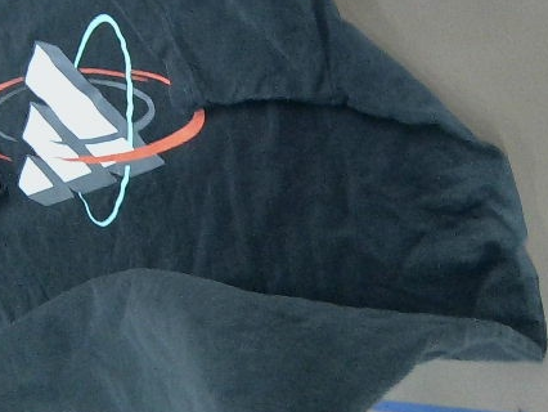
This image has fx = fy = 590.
From where this photo was taken, how far away is the spot at column 104, row 192?
444 mm
What's the camera's distance to the spot at column 41, row 17?
402 mm
How far is the spot at column 200, row 171 from where the picture was taken?
394 mm
Looking at this photo, what's the depth of the spot at column 50, row 39?
406 mm
